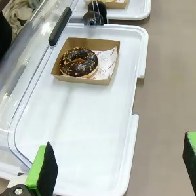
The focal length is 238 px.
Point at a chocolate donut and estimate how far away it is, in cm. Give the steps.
Pixel: (78, 61)
Edge pixels: (59, 62), (98, 62)
Size in the image = 98 - 59 = 39 px
Real size ~ 9.3 cm
Distance = focal length * real size / size in the image = 238 * 9.3 / 39 = 56.8 cm
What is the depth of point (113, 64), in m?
0.563
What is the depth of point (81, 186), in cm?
39.2
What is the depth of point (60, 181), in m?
0.402
